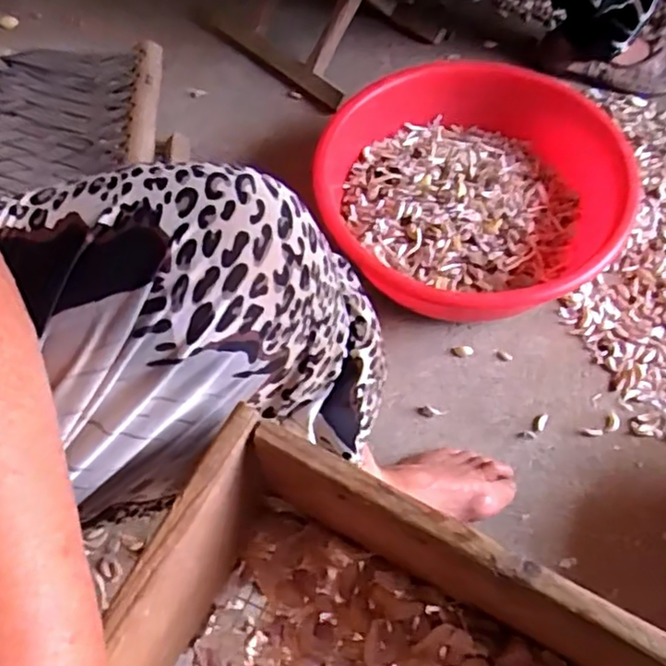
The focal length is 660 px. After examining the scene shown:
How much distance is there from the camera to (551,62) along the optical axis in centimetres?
97.2

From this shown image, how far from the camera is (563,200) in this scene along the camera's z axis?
862 mm

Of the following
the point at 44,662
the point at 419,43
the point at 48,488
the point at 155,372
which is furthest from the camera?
the point at 419,43

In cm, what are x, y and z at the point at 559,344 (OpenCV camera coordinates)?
(28.2, 1.4, 81.9)

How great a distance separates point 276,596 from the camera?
352mm

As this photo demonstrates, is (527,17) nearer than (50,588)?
No

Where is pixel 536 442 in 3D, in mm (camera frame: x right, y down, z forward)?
(231, 124, 747)

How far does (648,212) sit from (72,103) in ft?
2.489

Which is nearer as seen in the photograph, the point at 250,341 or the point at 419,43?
the point at 250,341

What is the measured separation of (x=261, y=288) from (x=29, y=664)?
0.500 feet

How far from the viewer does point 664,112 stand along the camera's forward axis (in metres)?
0.997

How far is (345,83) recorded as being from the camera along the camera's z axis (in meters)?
1.173

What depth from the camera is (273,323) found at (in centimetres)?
28.1

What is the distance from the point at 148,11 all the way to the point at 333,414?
1.144m

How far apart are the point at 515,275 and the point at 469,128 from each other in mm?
251

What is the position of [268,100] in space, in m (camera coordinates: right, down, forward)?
(-0.109, -0.395, 1.115)

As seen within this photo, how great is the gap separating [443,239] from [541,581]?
0.598 meters

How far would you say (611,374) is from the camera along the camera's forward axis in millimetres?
792

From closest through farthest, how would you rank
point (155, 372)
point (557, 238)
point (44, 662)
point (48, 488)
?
point (44, 662) → point (48, 488) → point (155, 372) → point (557, 238)

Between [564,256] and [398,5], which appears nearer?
[564,256]

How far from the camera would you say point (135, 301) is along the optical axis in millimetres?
256

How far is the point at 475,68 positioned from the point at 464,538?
2.552 ft

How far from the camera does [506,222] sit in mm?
825
